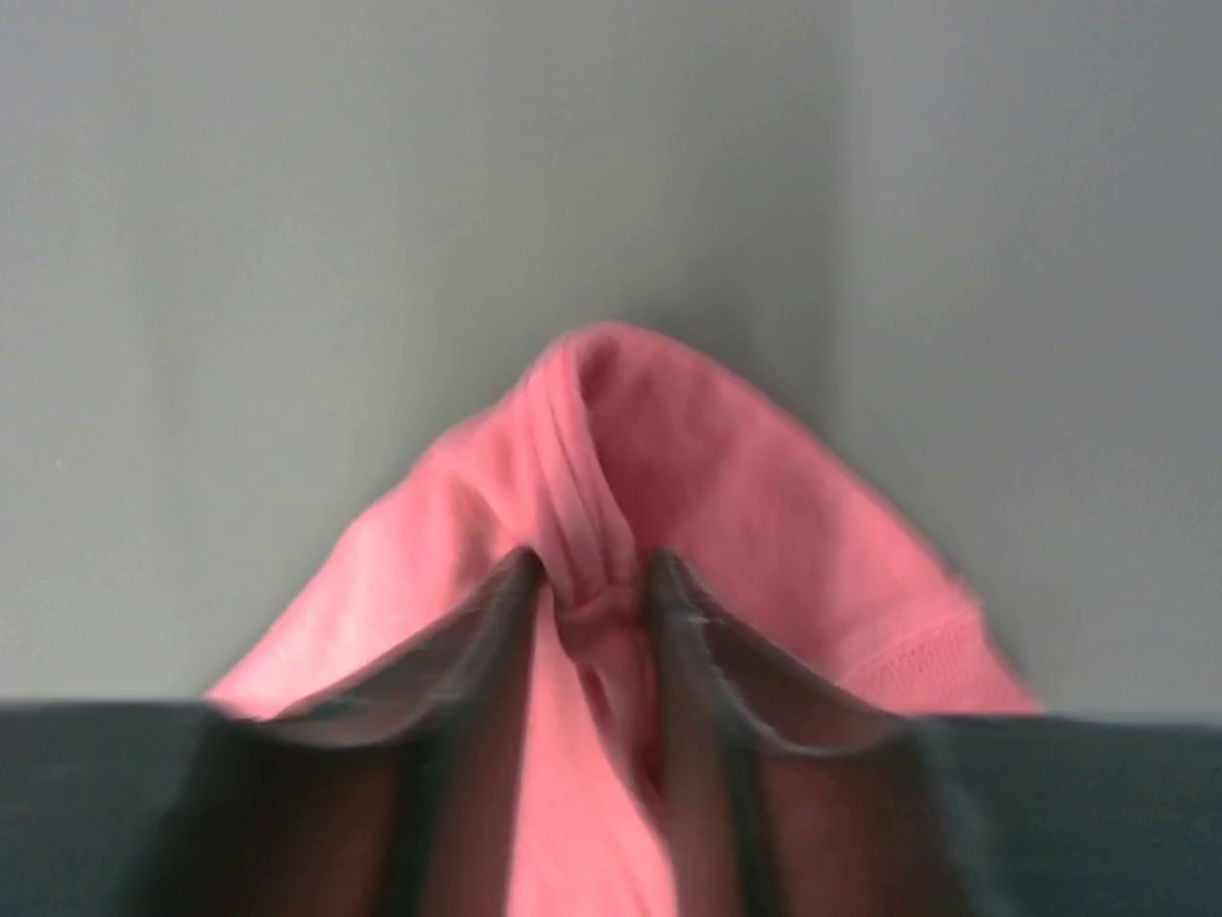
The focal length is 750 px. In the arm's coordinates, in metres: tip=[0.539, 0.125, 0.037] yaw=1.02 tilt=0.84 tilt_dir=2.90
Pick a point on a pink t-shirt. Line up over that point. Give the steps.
Pink t-shirt: pixel (631, 478)
Spot straight below the gripper: (592, 566)
Gap right in the image: about 0.010 m
Gap up in the image: about 0.019 m
Image right, in the arm's axes = (cos(yaw), sin(yaw)) = (cos(1.02), sin(1.02)) = (0.523, 0.852)
Image up, in the arm's axes = (-sin(yaw), cos(yaw)) = (-0.852, 0.523)
Move = gap right * image right + gap up * image up = 0.010 * (0.523, 0.852) + 0.019 * (-0.852, 0.523) = (-0.011, 0.018) m
Goal = tip + move = (0.539, 0.125) + (-0.011, 0.018) = (0.528, 0.143) m
Length of the move = sqrt((-0.011)^2 + 0.018^2) = 0.021 m
Already lined up (within 0.02 m)? 0.021 >= 0.02, so no
